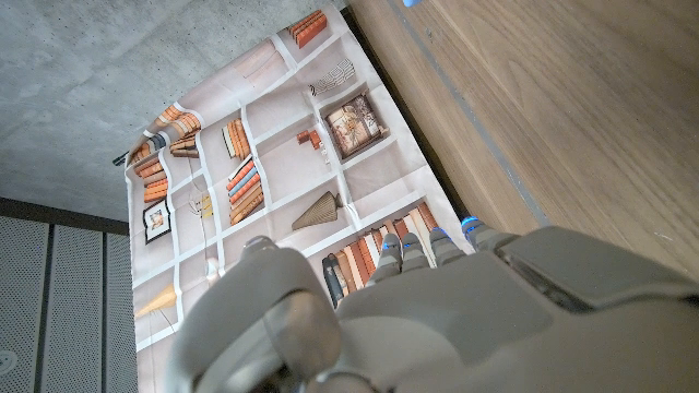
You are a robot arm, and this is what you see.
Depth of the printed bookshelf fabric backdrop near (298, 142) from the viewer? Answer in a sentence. It's 25.4 inches away.
